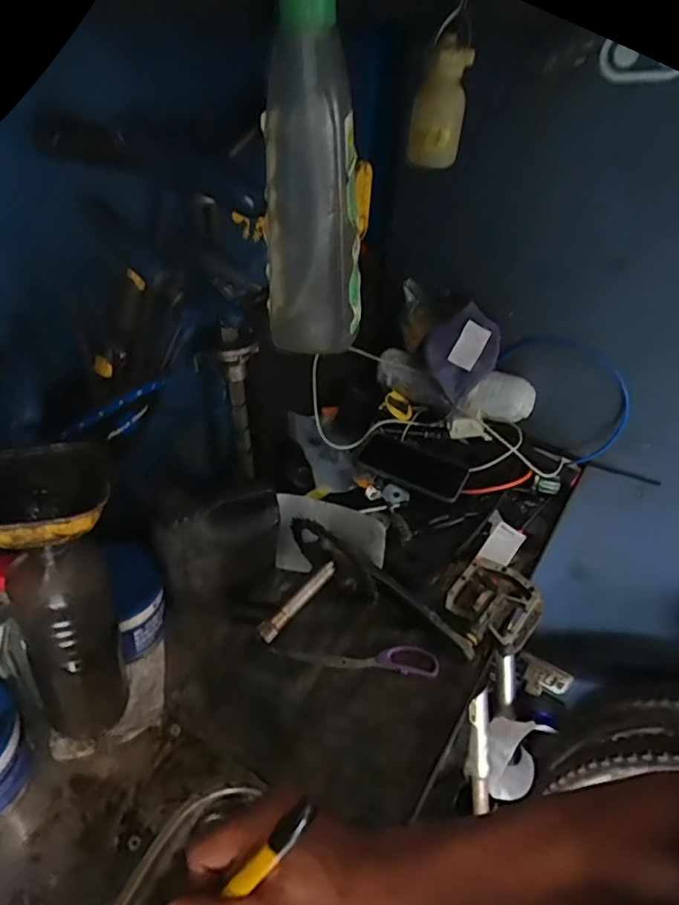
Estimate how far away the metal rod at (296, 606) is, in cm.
65.5
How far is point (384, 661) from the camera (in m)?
0.657
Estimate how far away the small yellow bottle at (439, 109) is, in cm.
47.0
